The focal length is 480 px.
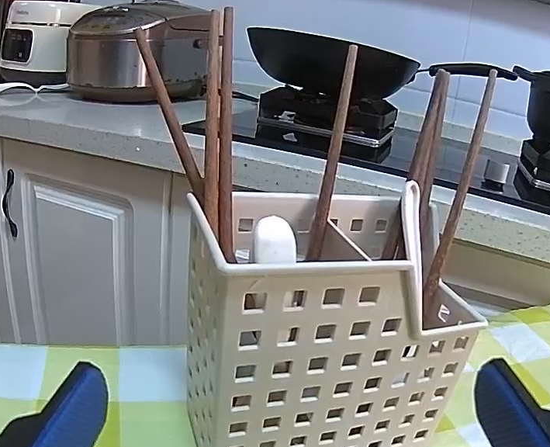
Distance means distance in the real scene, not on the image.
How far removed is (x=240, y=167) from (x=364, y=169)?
0.520 ft

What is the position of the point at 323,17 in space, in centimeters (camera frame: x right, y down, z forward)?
(11.3, -50.0, 108.3)

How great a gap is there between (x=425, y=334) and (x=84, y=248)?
2.212 ft

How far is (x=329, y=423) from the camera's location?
23.4 cm

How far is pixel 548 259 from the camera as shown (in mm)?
488

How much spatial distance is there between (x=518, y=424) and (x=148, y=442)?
0.797 feet

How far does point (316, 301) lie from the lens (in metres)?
0.198

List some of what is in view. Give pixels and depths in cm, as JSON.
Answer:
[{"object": "cream perforated utensil caddy", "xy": [333, 379], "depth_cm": 22.0}, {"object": "black wok", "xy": [333, 57], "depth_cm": 71.1}]

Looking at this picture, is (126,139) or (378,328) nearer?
(378,328)

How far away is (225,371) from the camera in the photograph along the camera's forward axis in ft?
0.652

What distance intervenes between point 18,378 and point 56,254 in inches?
21.61

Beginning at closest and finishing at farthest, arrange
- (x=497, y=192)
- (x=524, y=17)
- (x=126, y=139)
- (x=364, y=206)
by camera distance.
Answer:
1. (x=364, y=206)
2. (x=497, y=192)
3. (x=126, y=139)
4. (x=524, y=17)

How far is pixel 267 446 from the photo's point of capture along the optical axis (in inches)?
9.04

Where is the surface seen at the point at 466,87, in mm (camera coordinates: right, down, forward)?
(444, -321, 1023)

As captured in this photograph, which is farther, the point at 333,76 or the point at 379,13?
the point at 379,13

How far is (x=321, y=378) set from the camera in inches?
8.55

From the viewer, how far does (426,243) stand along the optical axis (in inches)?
11.26

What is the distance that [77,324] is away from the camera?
83.7cm
